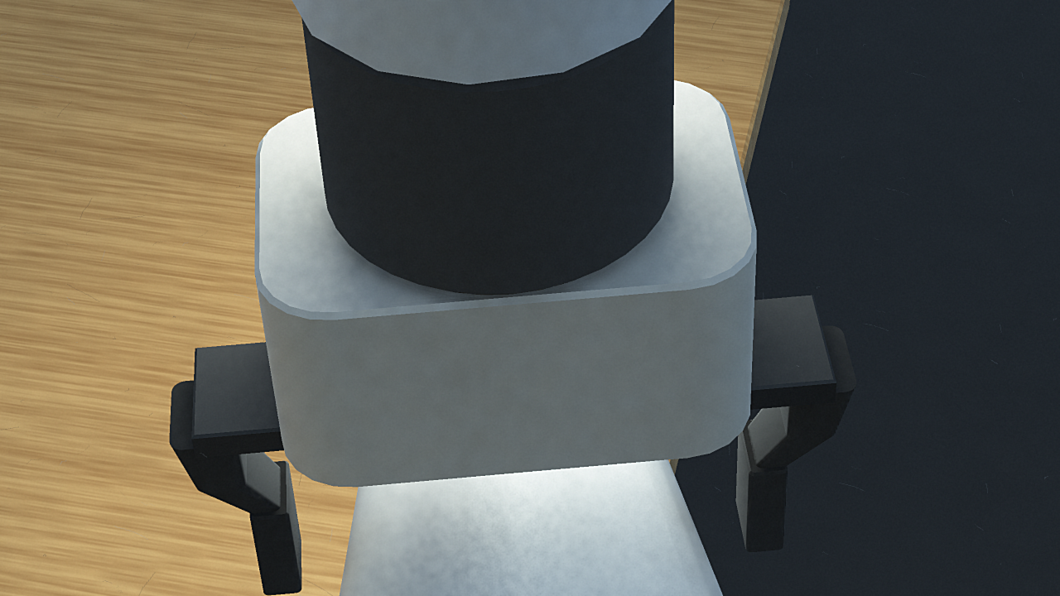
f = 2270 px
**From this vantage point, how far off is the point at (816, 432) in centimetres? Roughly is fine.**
43 cm.

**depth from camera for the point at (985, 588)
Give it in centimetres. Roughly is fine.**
209 cm.

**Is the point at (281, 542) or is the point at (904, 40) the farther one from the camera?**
The point at (904, 40).

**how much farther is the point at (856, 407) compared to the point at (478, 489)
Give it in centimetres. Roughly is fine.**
185 cm.

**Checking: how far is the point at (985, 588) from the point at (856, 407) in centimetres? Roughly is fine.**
27 cm.

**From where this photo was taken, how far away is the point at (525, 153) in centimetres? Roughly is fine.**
35 cm.

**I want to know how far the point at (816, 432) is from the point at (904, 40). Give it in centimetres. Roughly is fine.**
246 cm.

